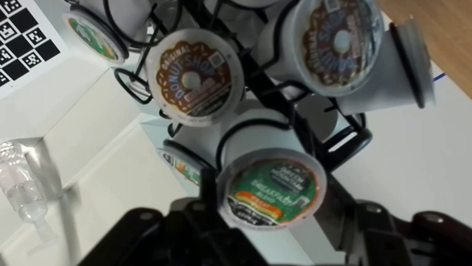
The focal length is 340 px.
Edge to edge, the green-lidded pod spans 0.044 m.
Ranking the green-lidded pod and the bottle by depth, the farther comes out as the bottle.
